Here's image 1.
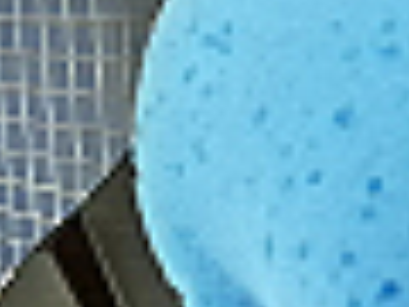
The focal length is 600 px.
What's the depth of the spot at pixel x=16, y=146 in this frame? I'd say 1.001 m.
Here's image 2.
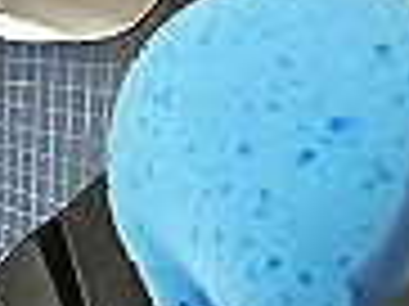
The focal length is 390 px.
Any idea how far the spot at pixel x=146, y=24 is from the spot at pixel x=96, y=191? It comes to 0.360 m.
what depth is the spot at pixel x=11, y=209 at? The camera is 0.982 m from the spot at pixel x=11, y=209.
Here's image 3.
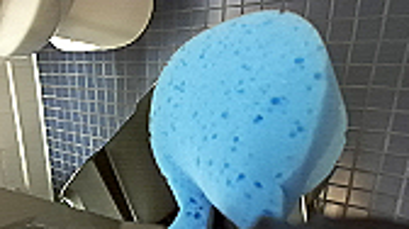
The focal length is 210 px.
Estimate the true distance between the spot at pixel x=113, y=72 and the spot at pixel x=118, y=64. About 0.038 m, straight-line.
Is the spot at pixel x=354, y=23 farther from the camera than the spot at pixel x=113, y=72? No.
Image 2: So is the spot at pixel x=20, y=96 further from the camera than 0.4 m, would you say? Yes.
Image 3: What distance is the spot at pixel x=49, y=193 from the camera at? 1.128 m or so.
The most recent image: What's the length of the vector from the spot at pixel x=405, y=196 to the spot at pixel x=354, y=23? 0.435 m
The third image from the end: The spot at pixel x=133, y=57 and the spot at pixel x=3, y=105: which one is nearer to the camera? Should be the spot at pixel x=133, y=57.
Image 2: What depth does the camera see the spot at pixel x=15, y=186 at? 0.964 m or so.
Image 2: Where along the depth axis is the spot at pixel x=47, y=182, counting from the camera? Roughly 0.910 m from the viewpoint.
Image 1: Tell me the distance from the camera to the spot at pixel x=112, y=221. The camera is 0.579 m from the spot at pixel x=112, y=221.
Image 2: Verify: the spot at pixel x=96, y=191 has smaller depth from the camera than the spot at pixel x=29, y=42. Yes.
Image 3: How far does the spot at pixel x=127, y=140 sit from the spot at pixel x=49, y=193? roughly 0.931 m
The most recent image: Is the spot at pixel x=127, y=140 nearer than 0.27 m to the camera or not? No.
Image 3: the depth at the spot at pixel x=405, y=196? Looks like 0.513 m.
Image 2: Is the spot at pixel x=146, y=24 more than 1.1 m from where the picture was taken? No.
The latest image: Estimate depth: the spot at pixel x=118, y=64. Somewhere near 0.798 m.
